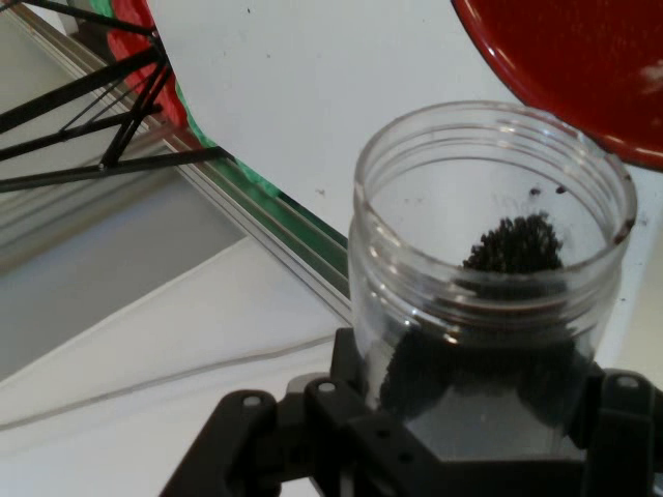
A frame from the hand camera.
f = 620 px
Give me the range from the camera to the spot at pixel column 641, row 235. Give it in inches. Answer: about 11.0 in
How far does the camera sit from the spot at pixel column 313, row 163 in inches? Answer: about 21.2 in
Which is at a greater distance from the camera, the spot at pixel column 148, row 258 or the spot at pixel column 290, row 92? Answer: the spot at pixel column 148, row 258
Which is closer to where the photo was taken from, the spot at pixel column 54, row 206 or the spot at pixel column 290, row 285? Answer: the spot at pixel column 290, row 285
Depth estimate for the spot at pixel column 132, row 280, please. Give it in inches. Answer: about 35.3 in
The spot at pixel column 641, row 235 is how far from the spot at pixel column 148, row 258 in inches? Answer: about 30.1 in
